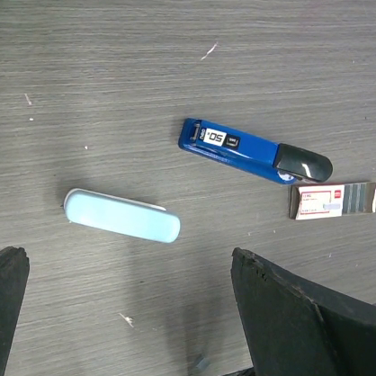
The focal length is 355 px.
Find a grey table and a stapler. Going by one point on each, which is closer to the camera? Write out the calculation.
Grey table: at (252, 75), depth ≈ 37.5 cm
Stapler: at (234, 148), depth ≈ 33.6 cm
Compare the depths: 33.6 < 37.5
Closer to the camera: stapler
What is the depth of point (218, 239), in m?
0.40
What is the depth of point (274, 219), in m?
0.41
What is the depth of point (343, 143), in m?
0.42
